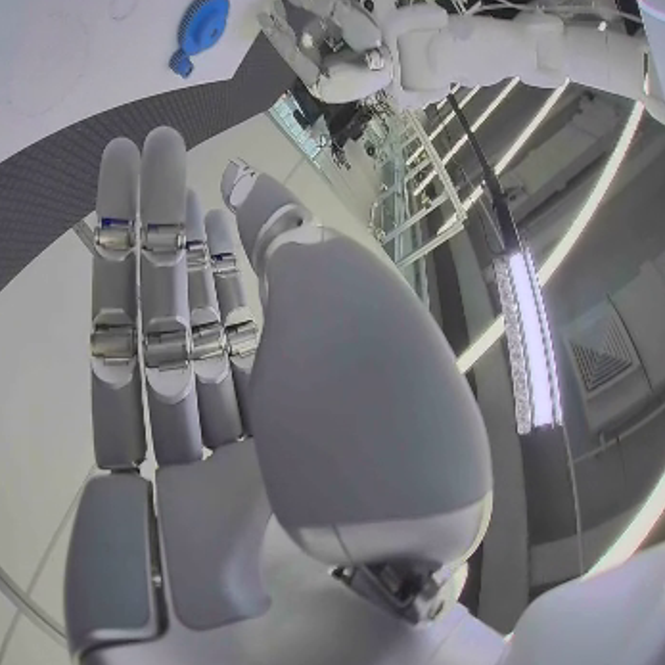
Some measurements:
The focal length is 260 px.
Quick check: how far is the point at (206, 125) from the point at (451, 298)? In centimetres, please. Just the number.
246.5

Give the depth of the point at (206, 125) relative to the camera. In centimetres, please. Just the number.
35.0

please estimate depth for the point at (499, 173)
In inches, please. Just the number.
99.7

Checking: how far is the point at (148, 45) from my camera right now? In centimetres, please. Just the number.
11.9

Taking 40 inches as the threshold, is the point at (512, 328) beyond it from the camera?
No.

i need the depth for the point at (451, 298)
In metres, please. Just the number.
2.396

